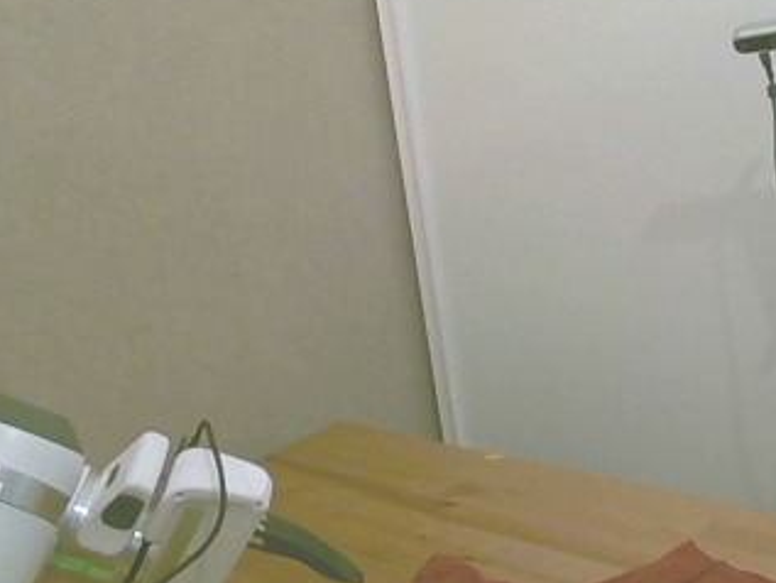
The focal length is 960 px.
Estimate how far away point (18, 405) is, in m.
0.623
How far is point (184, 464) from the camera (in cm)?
70.3
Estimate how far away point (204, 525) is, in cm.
71.1
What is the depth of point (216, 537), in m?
0.718
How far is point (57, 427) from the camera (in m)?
0.628
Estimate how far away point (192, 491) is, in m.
0.688
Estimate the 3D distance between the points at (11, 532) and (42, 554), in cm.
3.5
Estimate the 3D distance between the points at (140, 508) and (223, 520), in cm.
6.1
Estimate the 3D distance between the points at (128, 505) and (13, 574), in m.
0.098
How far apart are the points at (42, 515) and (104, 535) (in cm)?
8.1
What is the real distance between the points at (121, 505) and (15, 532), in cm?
9.1
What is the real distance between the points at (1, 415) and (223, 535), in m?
0.187
